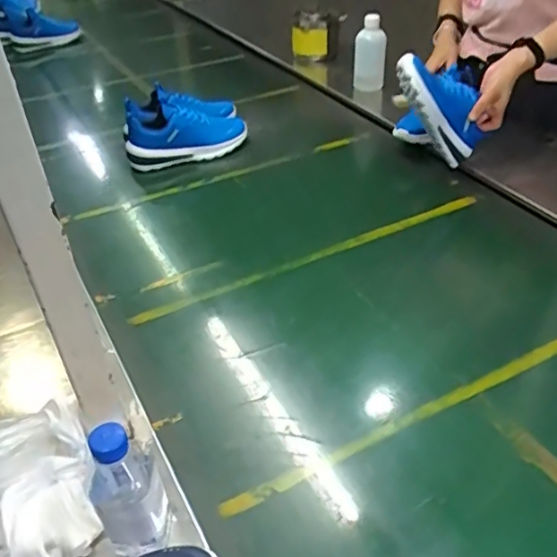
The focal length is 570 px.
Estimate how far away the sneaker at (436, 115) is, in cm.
103.0
